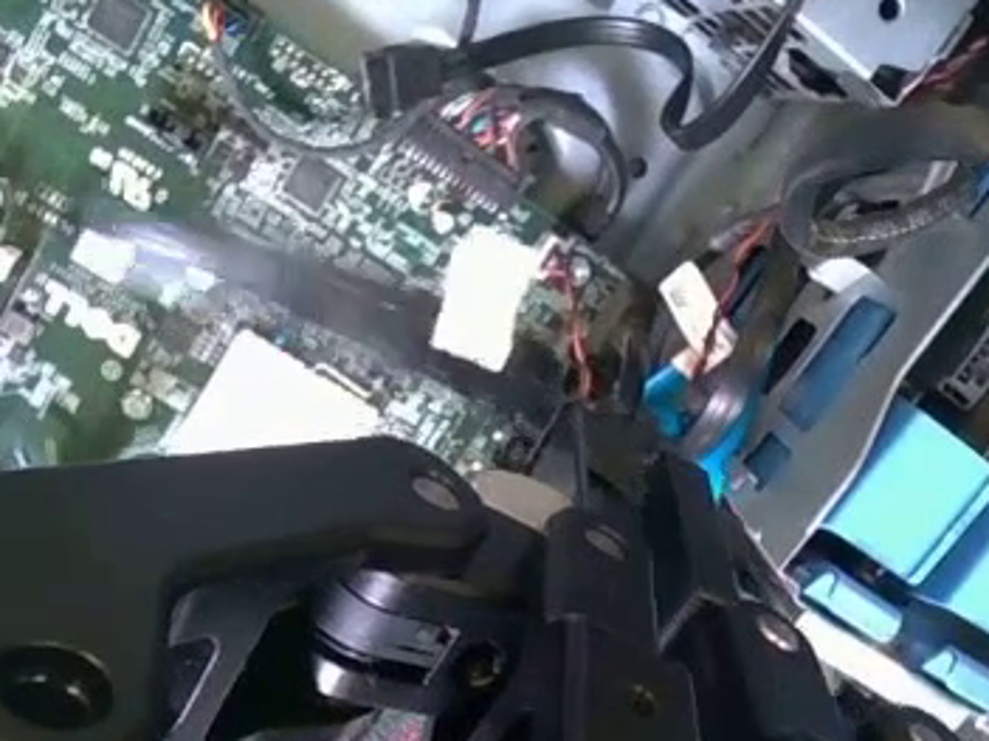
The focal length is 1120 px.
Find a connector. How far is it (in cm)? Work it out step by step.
Location: (401, 74)
Edges: (364, 80), (446, 80)
Size in the image = 446 − 364 = 82 px
Physical size ≈ 2.0 cm
Distance = focal length × physical size ÷ size in the image = 1120 × 2.0 ÷ 82 = 27.3 cm
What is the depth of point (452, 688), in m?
0.109
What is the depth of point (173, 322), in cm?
30.1
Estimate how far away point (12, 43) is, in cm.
27.2
